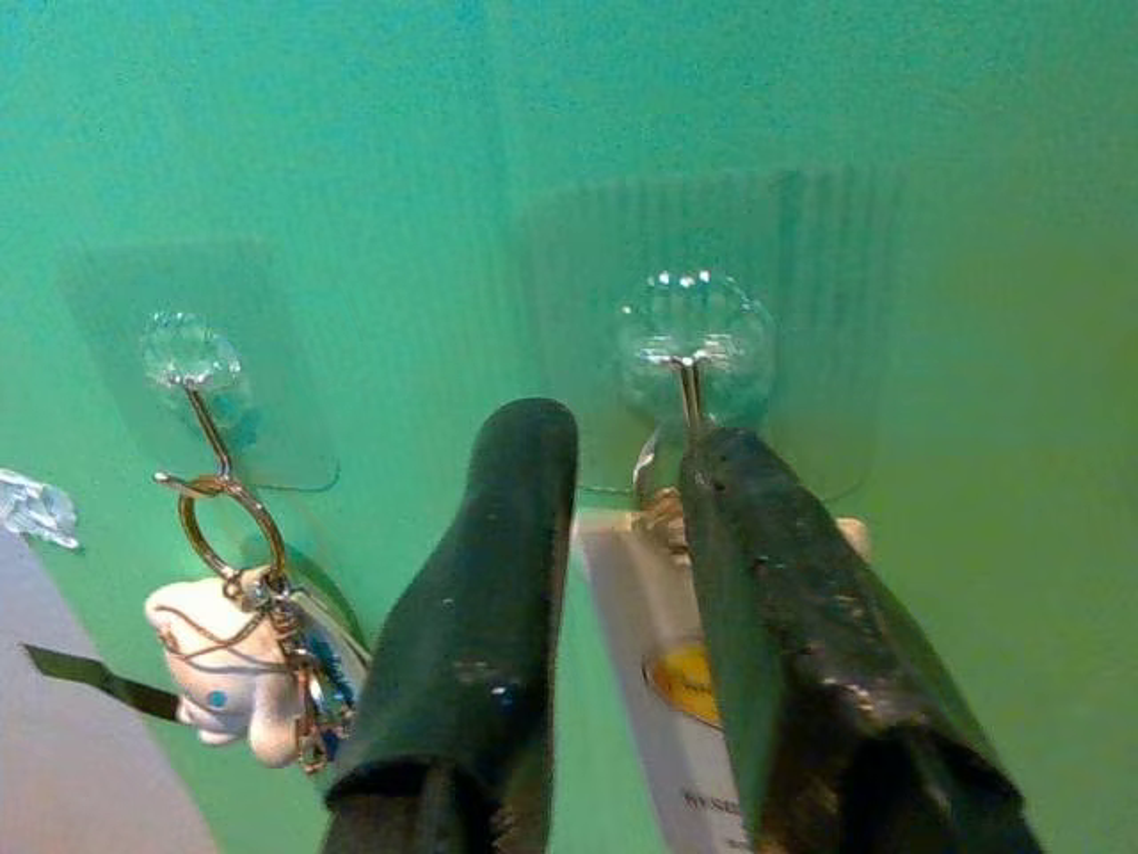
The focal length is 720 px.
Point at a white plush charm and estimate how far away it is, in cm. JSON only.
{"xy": [235, 680], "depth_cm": 16.3}
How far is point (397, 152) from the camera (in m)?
0.112
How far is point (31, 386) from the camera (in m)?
0.169
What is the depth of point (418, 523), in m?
0.152
